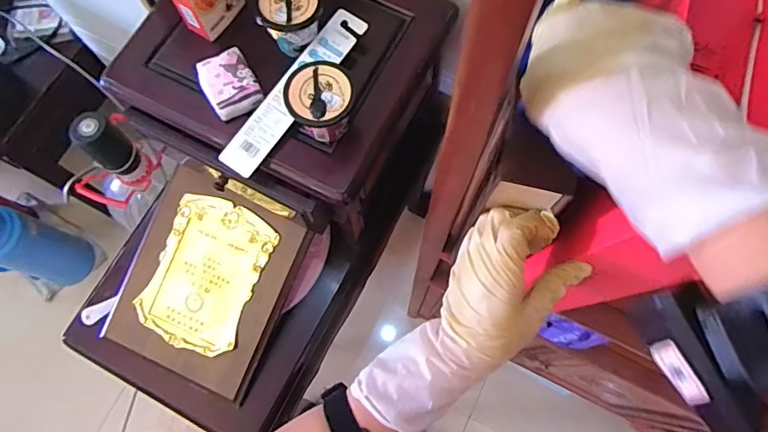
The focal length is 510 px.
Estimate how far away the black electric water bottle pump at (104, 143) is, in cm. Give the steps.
Edge pixels: (73, 119), (137, 169)
True size ~ 15.1 cm
Apparent size = sqrt((137 - 73)**2 + (169 - 119)**2) = 81 px
Depth = focal length * true size / apparent size = 510 * 15.1 / 81 = 95.1 cm
